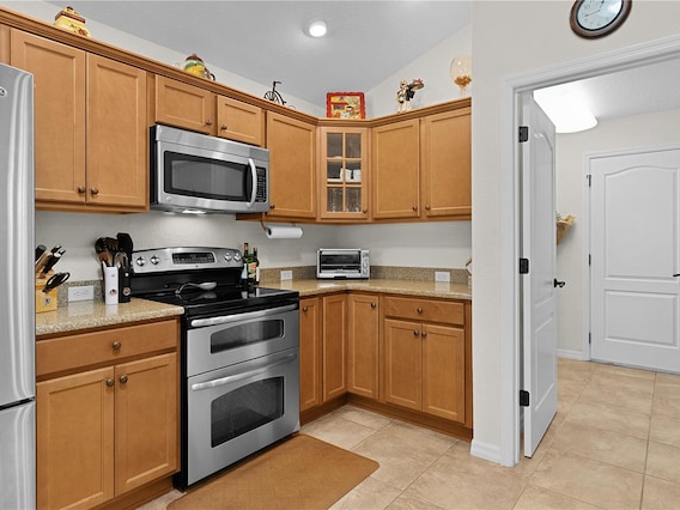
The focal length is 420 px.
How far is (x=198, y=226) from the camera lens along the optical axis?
2.94 m

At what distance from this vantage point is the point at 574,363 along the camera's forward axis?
169 inches

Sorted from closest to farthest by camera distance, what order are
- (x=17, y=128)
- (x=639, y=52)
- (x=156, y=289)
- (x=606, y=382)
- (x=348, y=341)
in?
(x=17, y=128) < (x=639, y=52) < (x=156, y=289) < (x=348, y=341) < (x=606, y=382)

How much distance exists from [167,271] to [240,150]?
896 millimetres

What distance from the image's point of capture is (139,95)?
2.32m

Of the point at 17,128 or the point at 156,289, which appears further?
the point at 156,289

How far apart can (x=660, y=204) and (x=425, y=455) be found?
3355 millimetres

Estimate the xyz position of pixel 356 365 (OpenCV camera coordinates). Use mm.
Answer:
(120, 810, 3099)

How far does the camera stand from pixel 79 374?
1778mm

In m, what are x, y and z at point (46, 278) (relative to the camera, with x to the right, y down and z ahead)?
(-1.39, 0.11, 2.05)

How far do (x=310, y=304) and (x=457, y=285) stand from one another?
1.15 metres

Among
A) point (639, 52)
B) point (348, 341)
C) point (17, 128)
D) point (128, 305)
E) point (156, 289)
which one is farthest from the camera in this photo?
point (348, 341)

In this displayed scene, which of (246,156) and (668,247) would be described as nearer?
(246,156)

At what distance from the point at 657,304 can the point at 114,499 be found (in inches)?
180

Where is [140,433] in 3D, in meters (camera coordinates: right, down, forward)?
(-0.92, 0.82, 1.98)

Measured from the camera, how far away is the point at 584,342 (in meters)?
4.36

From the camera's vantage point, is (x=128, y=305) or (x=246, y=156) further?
(x=246, y=156)

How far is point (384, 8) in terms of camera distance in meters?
3.02

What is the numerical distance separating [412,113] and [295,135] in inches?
35.6

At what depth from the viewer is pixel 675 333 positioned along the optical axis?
3.87m

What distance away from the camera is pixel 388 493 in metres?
2.09

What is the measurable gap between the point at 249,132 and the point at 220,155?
34cm

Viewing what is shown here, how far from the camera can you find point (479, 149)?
2.41 meters
